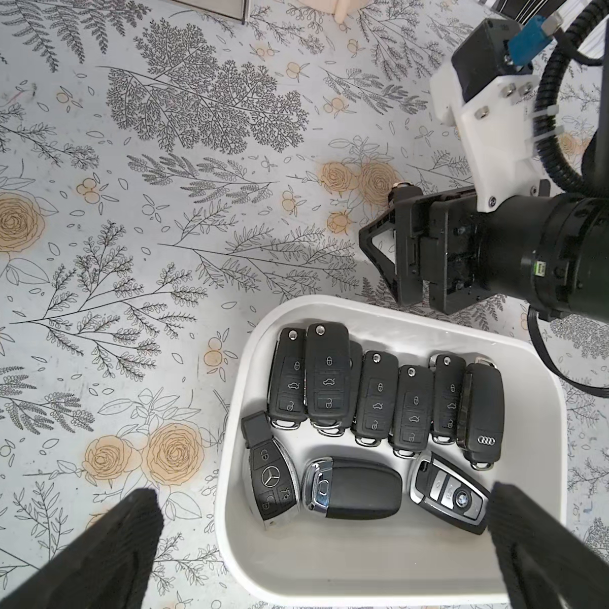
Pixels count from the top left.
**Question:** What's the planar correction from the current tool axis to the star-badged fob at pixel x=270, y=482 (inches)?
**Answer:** 1.3 inches left, 4.9 inches down

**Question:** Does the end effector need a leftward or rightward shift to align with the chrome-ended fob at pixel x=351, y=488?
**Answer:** right

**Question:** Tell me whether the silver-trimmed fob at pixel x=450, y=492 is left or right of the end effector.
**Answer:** right

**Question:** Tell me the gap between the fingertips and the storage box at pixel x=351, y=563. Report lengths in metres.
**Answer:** 0.173 metres

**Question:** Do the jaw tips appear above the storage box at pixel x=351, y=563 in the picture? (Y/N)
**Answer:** Y

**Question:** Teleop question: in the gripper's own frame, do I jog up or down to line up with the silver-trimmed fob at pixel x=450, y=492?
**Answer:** down

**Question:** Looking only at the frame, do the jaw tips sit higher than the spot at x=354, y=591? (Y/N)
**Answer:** Y

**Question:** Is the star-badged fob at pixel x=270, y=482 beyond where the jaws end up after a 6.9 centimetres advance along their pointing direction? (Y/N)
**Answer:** Y

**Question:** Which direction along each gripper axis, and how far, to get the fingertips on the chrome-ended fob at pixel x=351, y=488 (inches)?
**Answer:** 1.0 inches right, 5.5 inches down, 4.3 inches forward

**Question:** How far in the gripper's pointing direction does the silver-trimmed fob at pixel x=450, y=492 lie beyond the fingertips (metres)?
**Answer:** 0.121 metres

